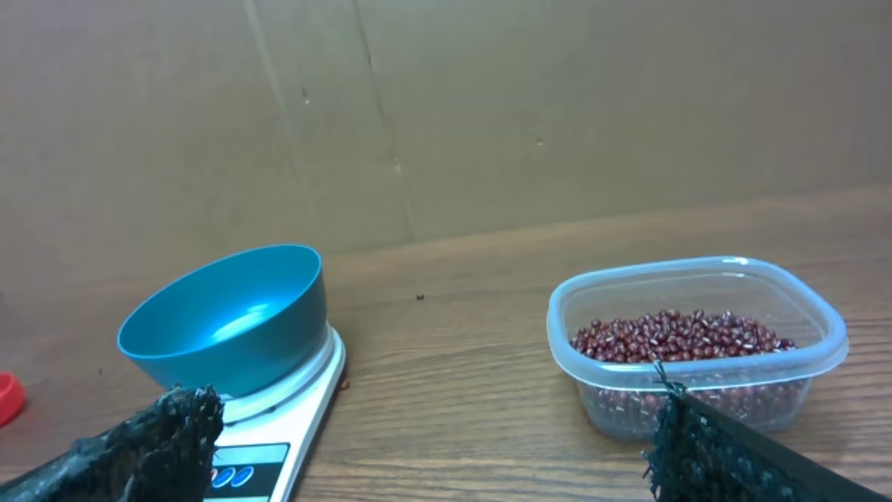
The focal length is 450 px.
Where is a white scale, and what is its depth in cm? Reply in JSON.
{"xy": [273, 417], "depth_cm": 34.8}
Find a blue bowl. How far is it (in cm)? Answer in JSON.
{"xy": [227, 350], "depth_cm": 31.4}
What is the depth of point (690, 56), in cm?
50.6
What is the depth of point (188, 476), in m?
0.083
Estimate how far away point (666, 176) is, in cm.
56.5
